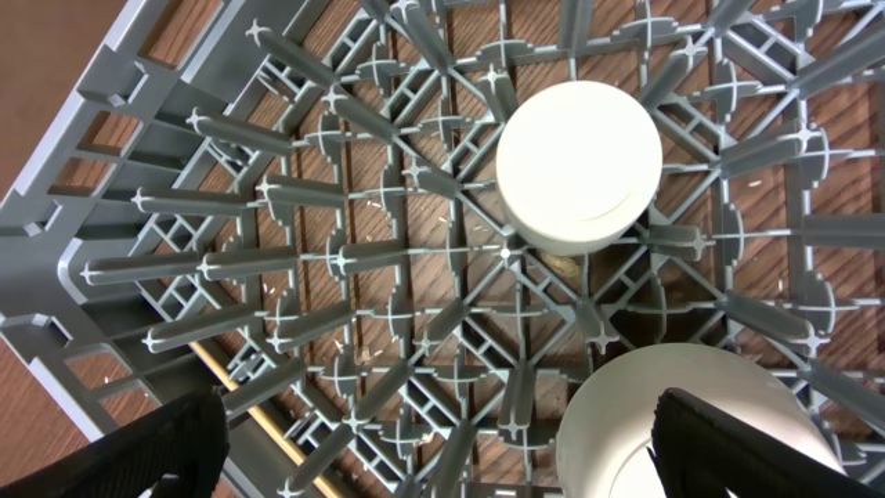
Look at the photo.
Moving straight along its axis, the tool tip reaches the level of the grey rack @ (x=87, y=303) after 17.7 cm.
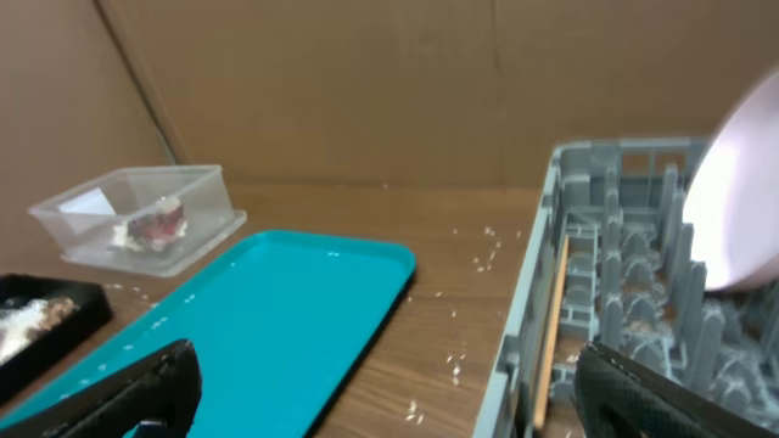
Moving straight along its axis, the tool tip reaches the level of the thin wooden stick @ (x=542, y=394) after 13.2 cm.
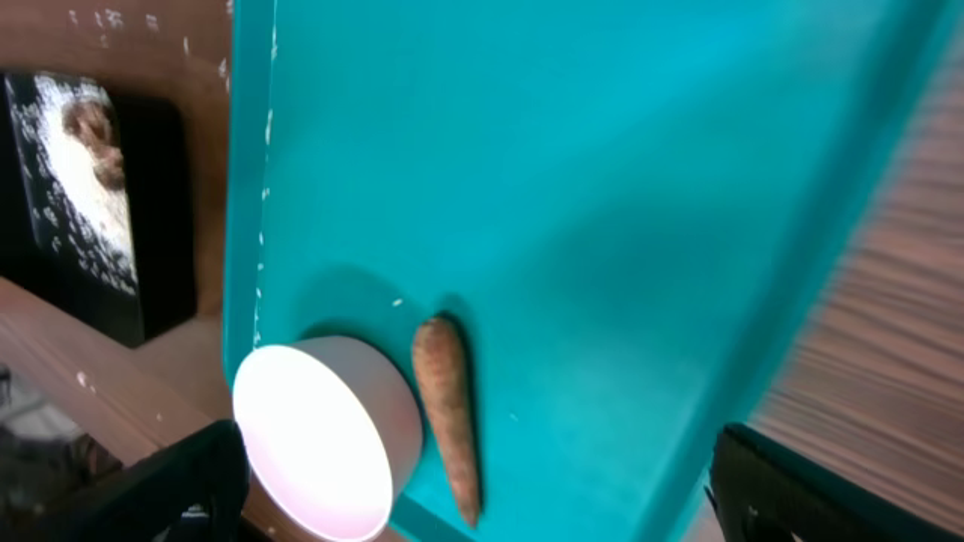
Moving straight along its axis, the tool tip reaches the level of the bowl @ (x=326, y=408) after 16.8 cm.
